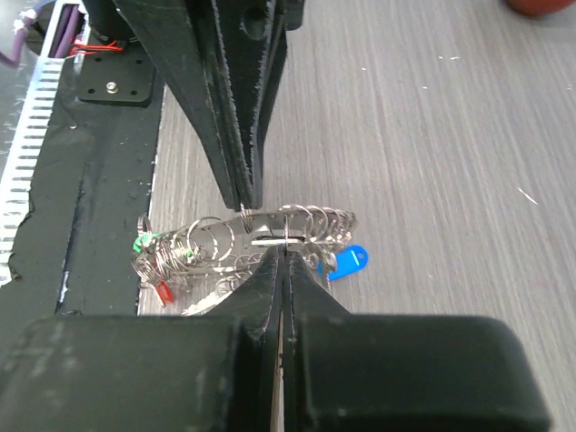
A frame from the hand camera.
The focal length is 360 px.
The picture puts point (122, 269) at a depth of 29 cm.
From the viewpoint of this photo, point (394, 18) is 44 cm away.
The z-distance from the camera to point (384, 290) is 31 cm.
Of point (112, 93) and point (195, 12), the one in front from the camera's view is point (195, 12).
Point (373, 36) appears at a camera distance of 42 cm.
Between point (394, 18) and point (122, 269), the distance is 42 cm.
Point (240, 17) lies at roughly 10 cm from the camera.
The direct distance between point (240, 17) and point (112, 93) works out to 30 cm.
